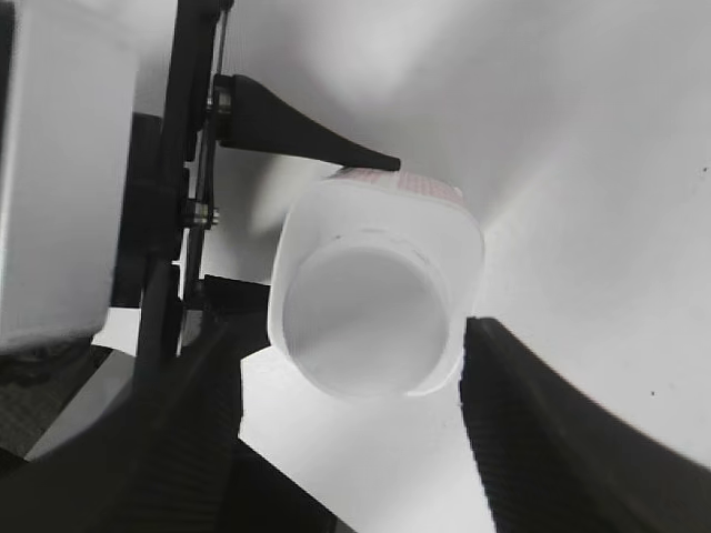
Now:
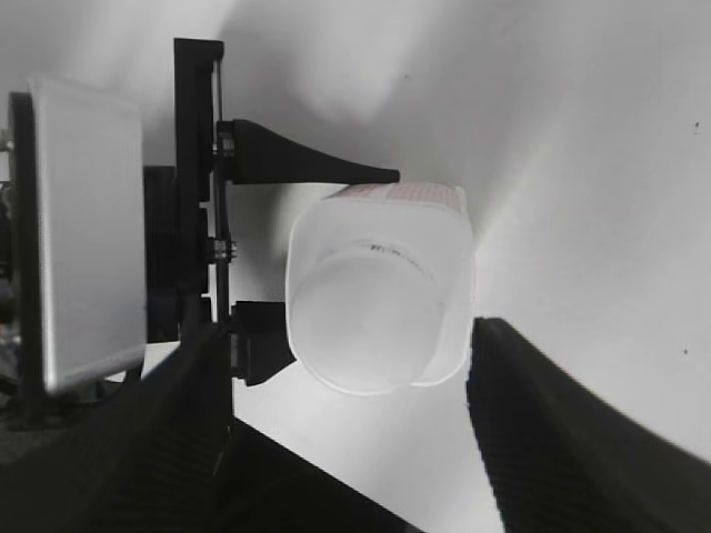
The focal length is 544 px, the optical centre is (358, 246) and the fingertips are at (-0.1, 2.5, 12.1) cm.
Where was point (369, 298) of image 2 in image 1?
[370, 298]
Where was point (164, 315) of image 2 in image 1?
[130, 281]
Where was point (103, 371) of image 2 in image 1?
[53, 338]
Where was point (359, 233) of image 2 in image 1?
[366, 223]
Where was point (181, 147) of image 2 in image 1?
[171, 97]
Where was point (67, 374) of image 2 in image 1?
[10, 336]
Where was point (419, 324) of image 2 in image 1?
[422, 333]
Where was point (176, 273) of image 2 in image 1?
[148, 234]
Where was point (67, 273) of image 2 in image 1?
[27, 217]
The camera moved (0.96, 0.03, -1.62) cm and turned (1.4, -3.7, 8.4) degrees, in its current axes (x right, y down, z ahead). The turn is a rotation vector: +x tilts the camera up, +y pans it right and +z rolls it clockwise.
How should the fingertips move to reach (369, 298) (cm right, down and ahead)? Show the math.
Match in image 1: (370, 298)
Lens distortion: small
Corrected for the turn = (370, 298) rotated by (-1.4, 3.7, -8.4) degrees = (414, 307)
Disparity in x = 414 - 369 = 45 px
Pixels from centre = 414 - 358 = 56 px
Depth = (focal length * move right - pixels from centre * move ahead) / disparity = (544 * 0.96 - 56 * (-1.62)) / 45 = (522.24 - (-90.72)) / 45 = 612.96 / 45 = 13.6 cm
Right of the camera = (x - centre x) * depth / focal length = (369 - 358) * 13.6 / 544 = 0.3 cm
Down from the camera = (y - centre y) * depth / focal length = (298 - 246) * 13.6 / 544 = 1.3 cm
Offset = (right, down, depth) - fingertips = (0.3, 1.3, 13.6) - (-0.1, 2.5, 12.1) = (0.4, -1.2, 1.5) cm
Is that point where the fingertips would close? no
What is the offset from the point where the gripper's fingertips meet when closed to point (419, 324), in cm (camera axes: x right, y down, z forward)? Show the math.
Match in image 1: (422, 333)
Lens distortion: small
Corrected for the turn = (422, 333) rotated by (-1.4, 3.7, -8.4) degrees = (471, 335)
Disparity in x = 471 - 419 = 52 px
Pixels from centre = 471 - 358 = 113 px
Depth = (focal length * move right - pixels from centre * move ahead) / disparity = (544 * 0.96 - 113 * (-1.62)) / 52 = (522.24 - (-183.06)) / 52 = 705.3 / 52 = 13.6 cm
Right of the camera = (x - centre x) * depth / focal length = (419 - 358) * 13.6 / 544 = 1.5 cm
Down from the camera = (y - centre y) * depth / focal length = (324 - 246) * 13.6 / 544 = 1.9 cm
Offset = (right, down, depth) - fingertips = (1.5, 1.9, 13.6) - (-0.1, 2.5, 12.1) = (1.6, -0.6, 1.5) cm
Is that point where the fingertips would close? no
